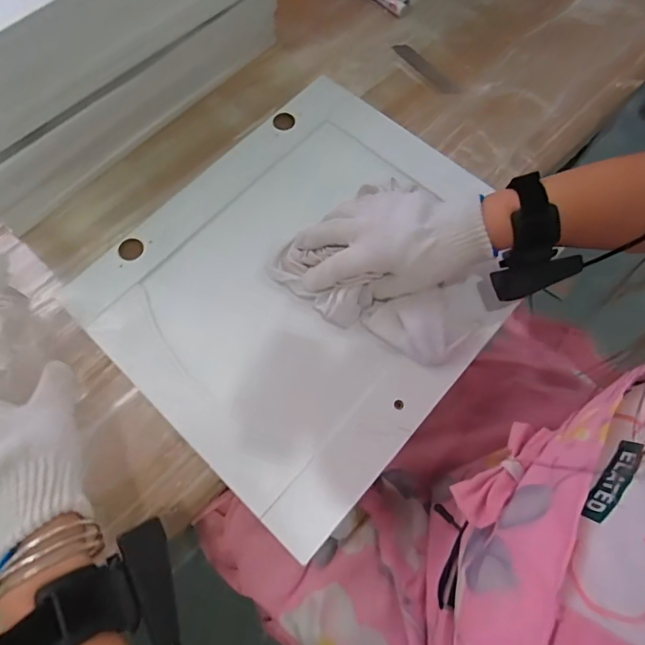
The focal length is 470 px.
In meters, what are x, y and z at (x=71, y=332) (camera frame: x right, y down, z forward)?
(-0.249, 0.009, 0.461)

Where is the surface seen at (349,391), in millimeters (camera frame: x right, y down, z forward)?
(23, 61, 432)

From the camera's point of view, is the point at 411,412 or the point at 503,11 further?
the point at 503,11

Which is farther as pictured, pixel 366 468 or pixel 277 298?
pixel 277 298

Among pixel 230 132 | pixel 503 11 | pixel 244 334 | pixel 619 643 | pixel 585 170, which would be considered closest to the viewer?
pixel 619 643

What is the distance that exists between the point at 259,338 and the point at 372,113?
28.9 cm

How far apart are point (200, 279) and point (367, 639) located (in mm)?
355

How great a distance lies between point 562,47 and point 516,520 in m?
0.566

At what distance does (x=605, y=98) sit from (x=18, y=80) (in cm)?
61.6

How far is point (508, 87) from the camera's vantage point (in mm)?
545

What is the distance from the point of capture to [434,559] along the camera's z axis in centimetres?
42.1

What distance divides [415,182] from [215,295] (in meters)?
0.238

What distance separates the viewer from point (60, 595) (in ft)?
0.843

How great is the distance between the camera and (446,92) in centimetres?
55.4

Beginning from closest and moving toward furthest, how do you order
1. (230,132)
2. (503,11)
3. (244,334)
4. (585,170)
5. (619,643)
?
(619,643), (585,170), (244,334), (230,132), (503,11)

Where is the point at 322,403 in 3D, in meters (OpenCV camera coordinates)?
(-0.001, 0.072, 0.429)

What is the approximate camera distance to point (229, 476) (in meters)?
0.403

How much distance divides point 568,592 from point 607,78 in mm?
569

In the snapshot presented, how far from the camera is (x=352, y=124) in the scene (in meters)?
0.522

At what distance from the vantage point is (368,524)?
461mm

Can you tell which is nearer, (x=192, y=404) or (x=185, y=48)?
(x=192, y=404)

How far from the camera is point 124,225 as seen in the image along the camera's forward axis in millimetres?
502

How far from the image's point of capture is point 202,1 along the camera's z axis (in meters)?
0.444
